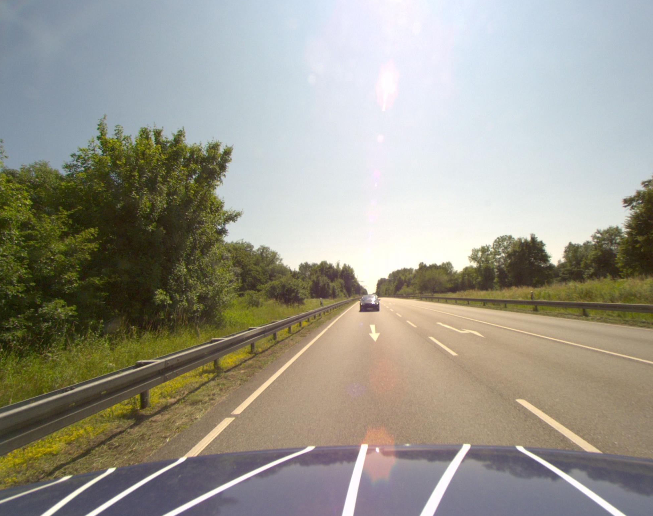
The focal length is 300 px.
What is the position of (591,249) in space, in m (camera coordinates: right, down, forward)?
(60.08, -2.00, 61.77)

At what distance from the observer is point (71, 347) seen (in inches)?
285

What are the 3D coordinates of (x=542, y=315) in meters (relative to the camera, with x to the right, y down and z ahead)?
(12.03, 3.13, 15.05)

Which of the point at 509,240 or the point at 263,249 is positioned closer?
the point at 509,240

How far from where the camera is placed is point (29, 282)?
259 inches

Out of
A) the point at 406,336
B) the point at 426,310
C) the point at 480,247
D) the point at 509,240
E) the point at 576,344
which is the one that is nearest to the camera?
the point at 576,344

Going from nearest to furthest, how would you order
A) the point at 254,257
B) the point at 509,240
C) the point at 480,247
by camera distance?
the point at 509,240, the point at 254,257, the point at 480,247

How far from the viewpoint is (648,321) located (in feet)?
35.4

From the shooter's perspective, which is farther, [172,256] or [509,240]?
[509,240]

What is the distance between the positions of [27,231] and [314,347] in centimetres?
710

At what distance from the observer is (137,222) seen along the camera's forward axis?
9632 mm

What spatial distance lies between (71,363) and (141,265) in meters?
3.46

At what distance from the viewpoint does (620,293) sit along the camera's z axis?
45.9 feet

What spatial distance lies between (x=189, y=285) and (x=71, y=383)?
537 centimetres

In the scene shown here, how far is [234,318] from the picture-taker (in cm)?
1489

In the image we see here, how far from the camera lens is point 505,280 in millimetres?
49602

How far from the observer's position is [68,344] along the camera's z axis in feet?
24.0

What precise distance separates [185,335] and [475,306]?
2293 cm

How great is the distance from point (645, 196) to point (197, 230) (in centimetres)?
3232

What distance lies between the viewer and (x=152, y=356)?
773 cm

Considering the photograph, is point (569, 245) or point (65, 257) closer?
point (65, 257)

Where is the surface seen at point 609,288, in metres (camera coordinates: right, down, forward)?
(17.54, 1.83, 16.43)

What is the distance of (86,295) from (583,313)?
18.7 meters
